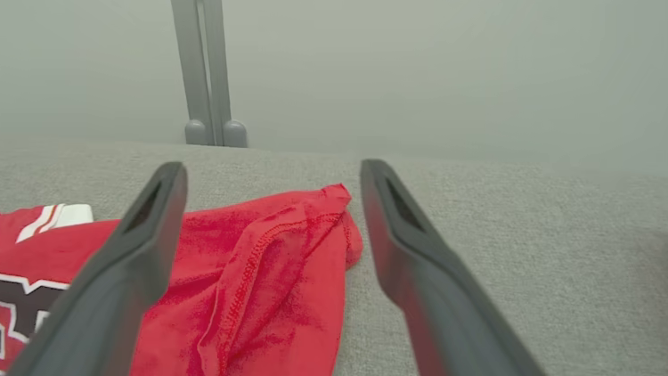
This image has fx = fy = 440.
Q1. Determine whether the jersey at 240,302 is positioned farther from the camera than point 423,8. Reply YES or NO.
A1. NO

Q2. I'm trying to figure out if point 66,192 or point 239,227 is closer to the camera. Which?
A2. Point 239,227

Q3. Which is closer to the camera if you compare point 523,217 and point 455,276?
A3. Point 455,276

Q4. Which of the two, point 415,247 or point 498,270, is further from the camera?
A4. Point 498,270

